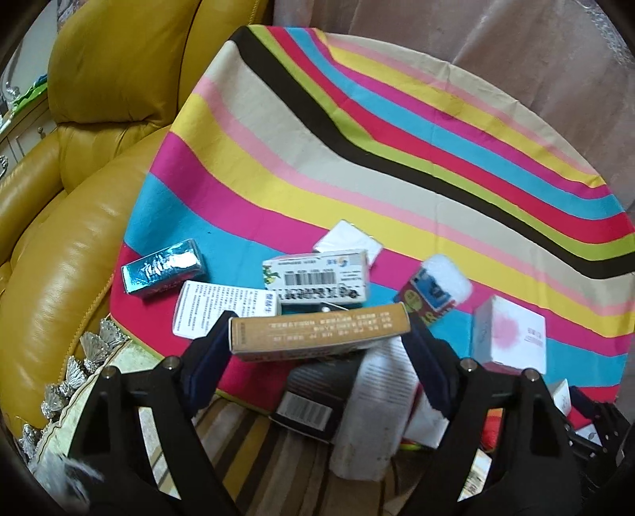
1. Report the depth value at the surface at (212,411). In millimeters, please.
124 mm
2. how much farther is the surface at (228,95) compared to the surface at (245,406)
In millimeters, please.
72 mm
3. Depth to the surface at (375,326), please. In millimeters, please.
100 mm
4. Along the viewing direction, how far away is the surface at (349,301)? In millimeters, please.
156 mm
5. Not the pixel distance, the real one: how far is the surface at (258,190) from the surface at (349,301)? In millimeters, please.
162 mm
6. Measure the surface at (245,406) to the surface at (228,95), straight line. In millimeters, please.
292 mm
